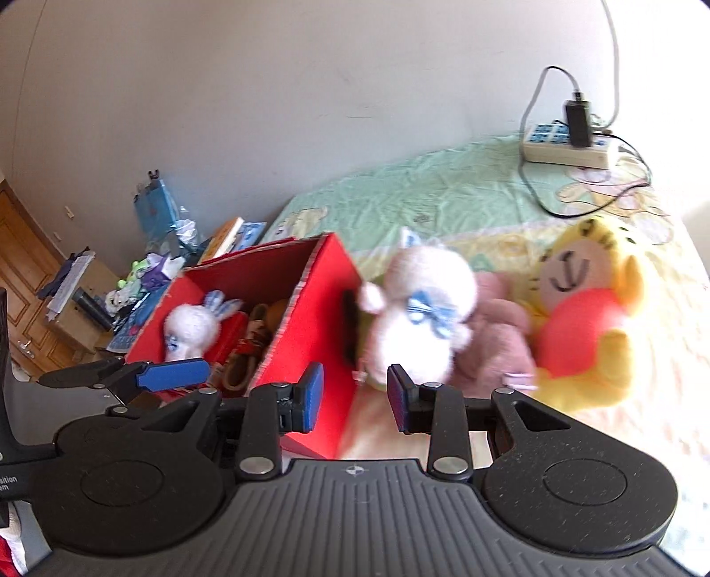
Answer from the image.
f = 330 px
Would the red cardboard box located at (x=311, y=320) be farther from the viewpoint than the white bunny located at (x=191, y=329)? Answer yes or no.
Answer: no
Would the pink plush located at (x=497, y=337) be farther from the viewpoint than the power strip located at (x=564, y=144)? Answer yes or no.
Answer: no
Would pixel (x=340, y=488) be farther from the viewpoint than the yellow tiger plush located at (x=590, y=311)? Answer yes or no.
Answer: no
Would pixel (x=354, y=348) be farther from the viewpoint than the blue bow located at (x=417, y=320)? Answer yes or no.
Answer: yes
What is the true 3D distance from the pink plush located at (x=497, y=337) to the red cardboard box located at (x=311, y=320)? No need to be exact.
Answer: roughly 0.15 m
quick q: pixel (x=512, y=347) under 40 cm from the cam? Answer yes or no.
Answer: yes
